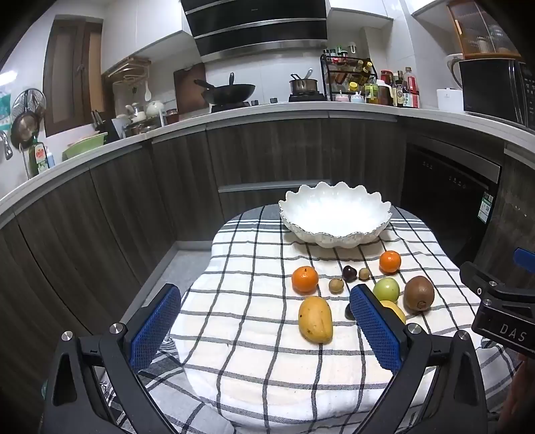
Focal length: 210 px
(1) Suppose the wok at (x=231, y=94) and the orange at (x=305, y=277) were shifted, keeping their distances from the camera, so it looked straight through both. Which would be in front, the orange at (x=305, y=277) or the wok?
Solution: The orange.
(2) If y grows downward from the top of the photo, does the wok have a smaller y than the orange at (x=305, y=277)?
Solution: Yes.
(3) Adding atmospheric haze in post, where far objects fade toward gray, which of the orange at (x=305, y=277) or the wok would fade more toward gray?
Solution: The wok.
